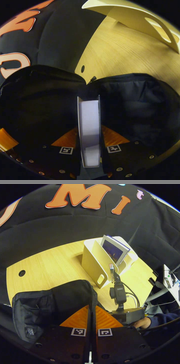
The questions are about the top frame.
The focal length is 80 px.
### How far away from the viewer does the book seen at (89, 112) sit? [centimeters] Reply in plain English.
The book seen at (89, 112) has a depth from the camera of 12.4 centimeters.

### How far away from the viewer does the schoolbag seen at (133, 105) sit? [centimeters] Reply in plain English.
The schoolbag seen at (133, 105) has a depth from the camera of 15.7 centimeters.

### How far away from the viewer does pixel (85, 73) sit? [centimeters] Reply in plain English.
Pixel (85, 73) has a depth from the camera of 48.9 centimeters.

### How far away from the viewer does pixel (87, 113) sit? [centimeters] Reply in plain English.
Pixel (87, 113) has a depth from the camera of 12.3 centimeters.

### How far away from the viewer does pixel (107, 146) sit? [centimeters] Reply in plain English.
Pixel (107, 146) has a depth from the camera of 6.7 centimeters.

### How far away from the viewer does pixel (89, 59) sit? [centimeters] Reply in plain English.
Pixel (89, 59) has a depth from the camera of 44.1 centimeters.

